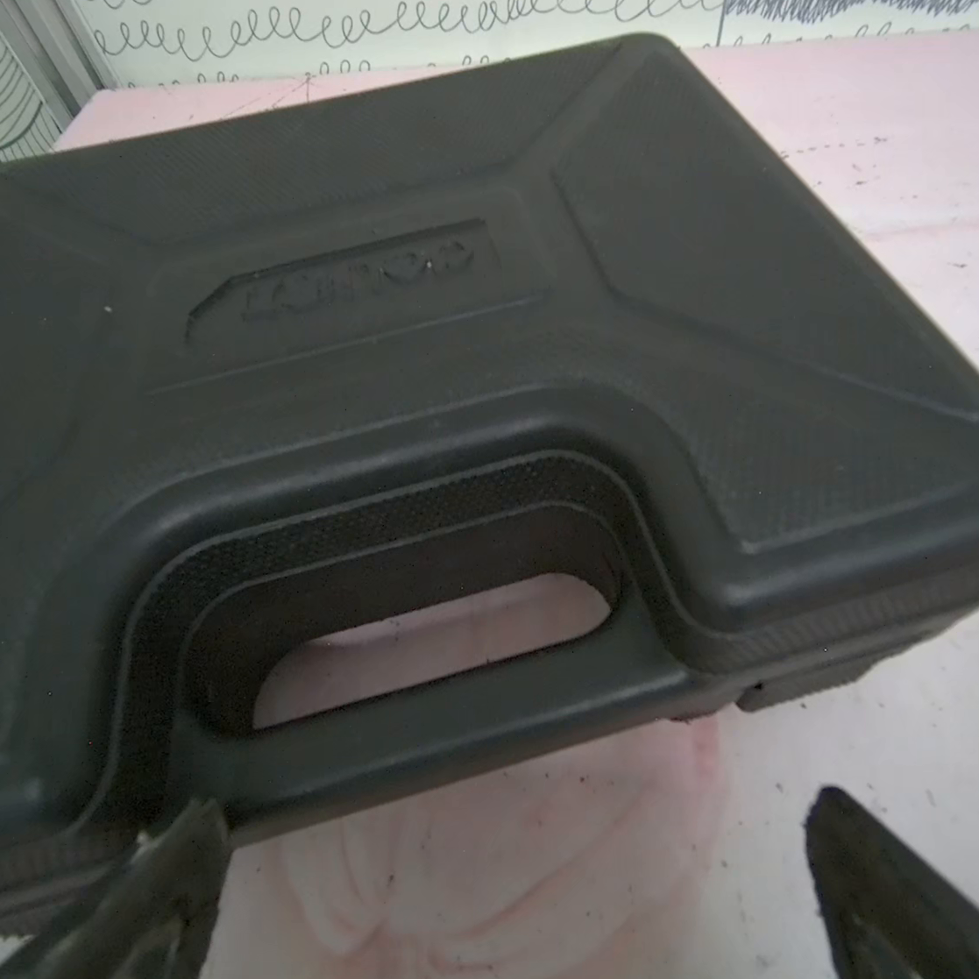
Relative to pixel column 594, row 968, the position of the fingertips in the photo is higher.
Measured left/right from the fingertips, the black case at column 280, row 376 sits 4.7 centimetres left.
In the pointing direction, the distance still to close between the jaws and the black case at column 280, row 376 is 5.3 centimetres.
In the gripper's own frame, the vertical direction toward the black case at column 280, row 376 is up.
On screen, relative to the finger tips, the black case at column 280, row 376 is higher.
